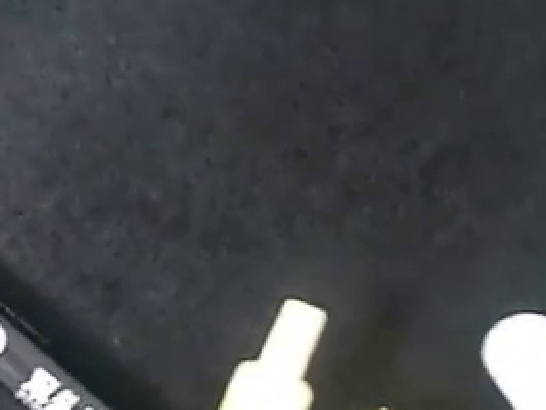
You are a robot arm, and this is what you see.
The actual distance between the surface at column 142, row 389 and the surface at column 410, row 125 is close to 60 mm.
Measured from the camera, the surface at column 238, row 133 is 145 mm away.
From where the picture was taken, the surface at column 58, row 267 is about 142 mm away.
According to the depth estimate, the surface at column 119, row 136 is 145 mm from the camera.
